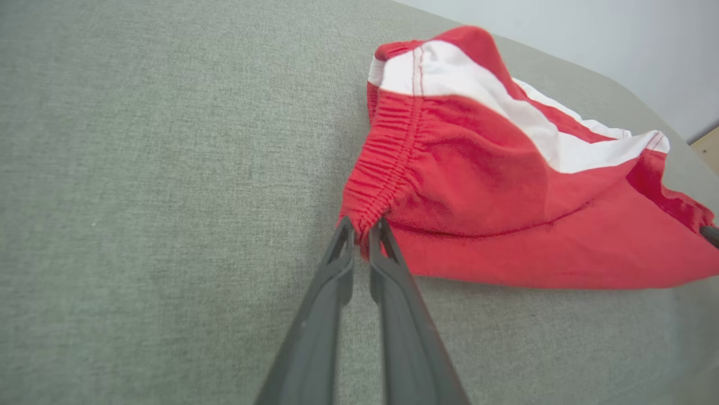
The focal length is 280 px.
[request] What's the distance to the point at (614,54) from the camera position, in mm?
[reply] 650
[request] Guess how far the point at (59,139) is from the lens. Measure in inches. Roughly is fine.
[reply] 4
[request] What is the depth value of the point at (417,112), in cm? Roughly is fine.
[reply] 11
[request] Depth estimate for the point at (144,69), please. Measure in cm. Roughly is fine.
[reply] 14
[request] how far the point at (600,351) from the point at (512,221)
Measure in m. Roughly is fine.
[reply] 0.10
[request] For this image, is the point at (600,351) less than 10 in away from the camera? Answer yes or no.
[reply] Yes.
